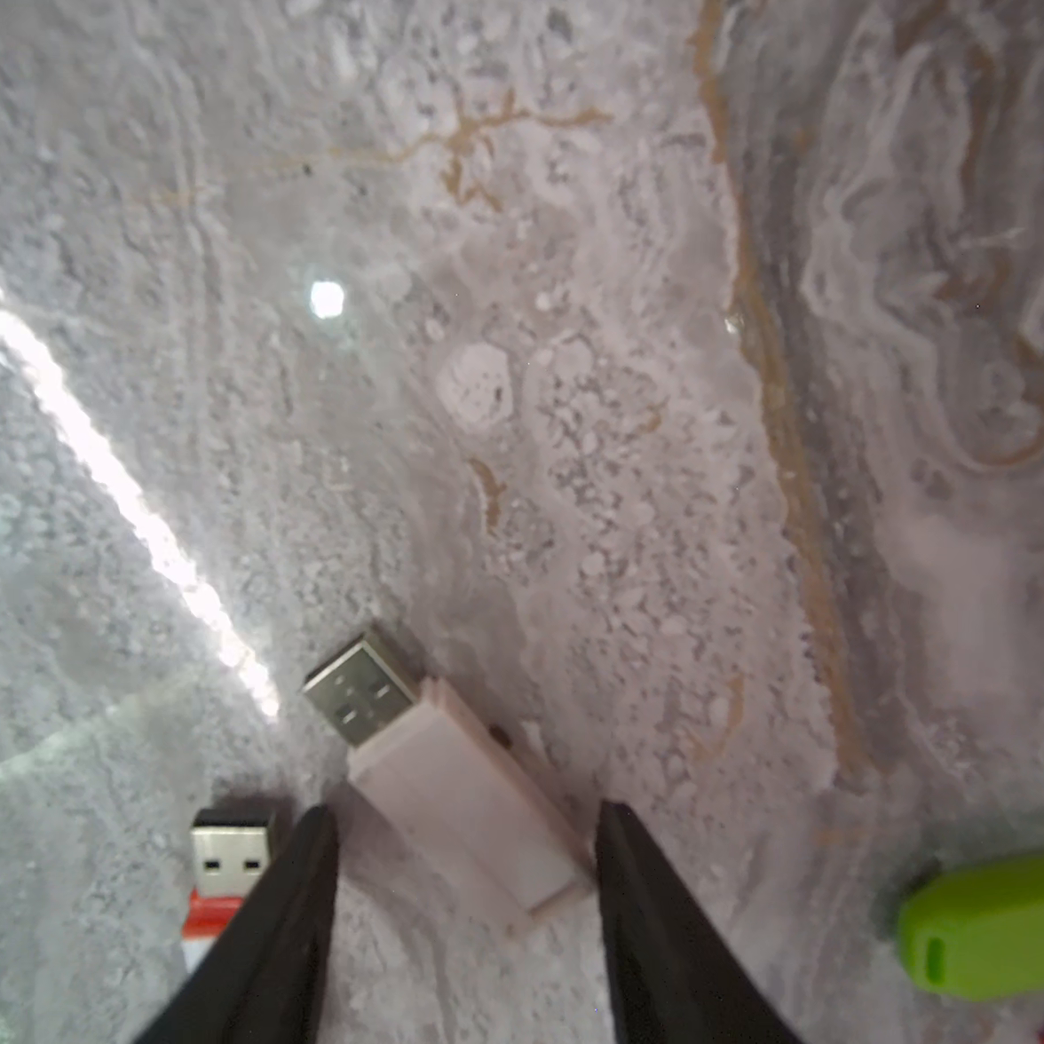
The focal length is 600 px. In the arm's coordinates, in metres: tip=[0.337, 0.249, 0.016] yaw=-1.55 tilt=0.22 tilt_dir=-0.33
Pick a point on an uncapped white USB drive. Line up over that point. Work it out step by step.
Uncapped white USB drive: pixel (439, 771)
Going straight down, the gripper lands at: (465, 841)
Offset right in the image ≈ -0.004 m
Offset up in the image ≈ 0.016 m
Image right, in the arm's axes = (cos(yaw), sin(yaw)) = (cos(-1.55), sin(-1.55)) = (0.021, -1.000)
Image up, in the arm's axes = (-sin(yaw), cos(yaw)) = (1.000, 0.021)
Move = offset right × image right + offset up × image up = -0.004 × (0.021, -1.000) + 0.016 × (1.000, 0.021) = (0.016, 0.004) m
Goal = tip + move = (0.337, 0.249) + (0.016, 0.004) = (0.353, 0.253) m
Distance to move = √(0.016² + 0.004²) = 0.016 m
Lined up already (within 0.02 m)? 0.016 < 0.02, so yes
